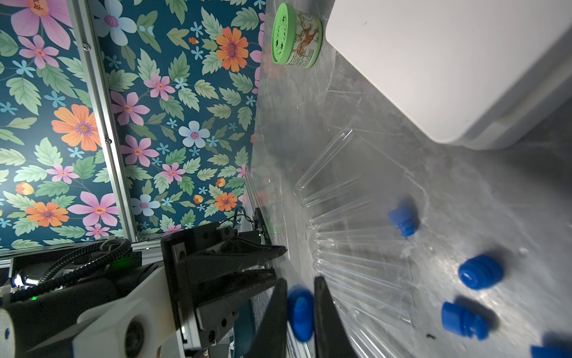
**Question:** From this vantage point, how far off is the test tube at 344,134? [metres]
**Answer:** It's roughly 0.234 metres from the lens.

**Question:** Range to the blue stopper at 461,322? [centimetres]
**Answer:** Looks like 11.9 centimetres.

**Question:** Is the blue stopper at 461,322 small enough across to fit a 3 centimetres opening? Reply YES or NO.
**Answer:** YES

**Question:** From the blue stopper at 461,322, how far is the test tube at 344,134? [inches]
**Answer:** Approximately 6.9 inches.

